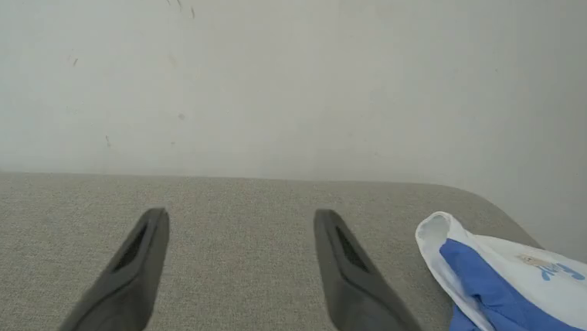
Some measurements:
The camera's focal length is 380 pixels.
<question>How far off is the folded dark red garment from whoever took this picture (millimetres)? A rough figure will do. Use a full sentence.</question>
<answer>The camera can't see the folded dark red garment from here.</answer>
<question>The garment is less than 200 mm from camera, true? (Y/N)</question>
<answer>N</answer>
